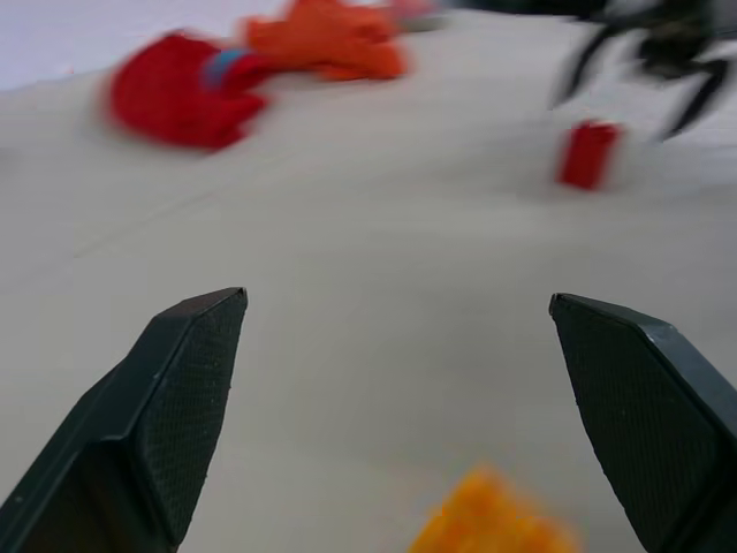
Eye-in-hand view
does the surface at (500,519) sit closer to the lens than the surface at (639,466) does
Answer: no
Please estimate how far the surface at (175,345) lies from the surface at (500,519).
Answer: They're about 9.6 cm apart.
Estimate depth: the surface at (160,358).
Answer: It's 6.6 cm away.
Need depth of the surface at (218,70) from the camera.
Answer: Roughly 44.2 cm from the viewpoint.
